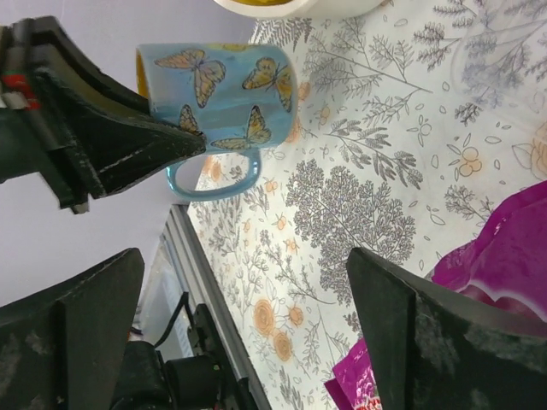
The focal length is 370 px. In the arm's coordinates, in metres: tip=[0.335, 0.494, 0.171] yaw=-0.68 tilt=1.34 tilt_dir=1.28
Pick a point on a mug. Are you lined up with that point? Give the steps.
Mug: at (217, 89)
Spot straight below the gripper: (460, 269)
Gap right in the image ≈ -0.076 m
Gap up in the image ≈ 0.124 m
Image right, in the arm's axes = (cos(yaw), sin(yaw)) = (cos(-0.68), sin(-0.68)) = (0.778, -0.629)
Image up, in the arm's axes = (-sin(yaw), cos(yaw)) = (0.629, 0.778)
Move = gap right × image right + gap up × image up = -0.076 × (0.778, -0.629) + 0.124 × (0.629, 0.778) = (0.019, 0.144) m
New position = tip + move = (0.335, 0.494) + (0.019, 0.144) = (0.354, 0.638) m
Distance to move = √(0.019² + 0.144²) = 0.145 m
Lined up (within 0.02 m)? 0.145 ≥ 0.02, so no
